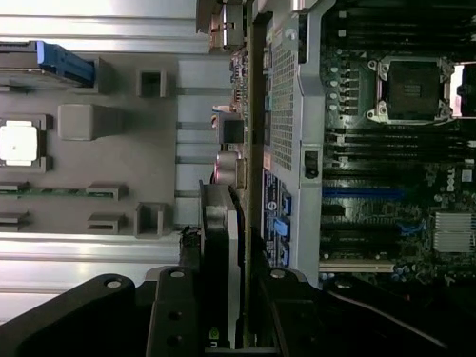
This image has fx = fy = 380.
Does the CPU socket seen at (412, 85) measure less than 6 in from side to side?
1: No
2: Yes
2: Yes

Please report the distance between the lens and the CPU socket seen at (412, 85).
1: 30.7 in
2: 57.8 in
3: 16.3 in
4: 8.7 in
3: 16.3 in

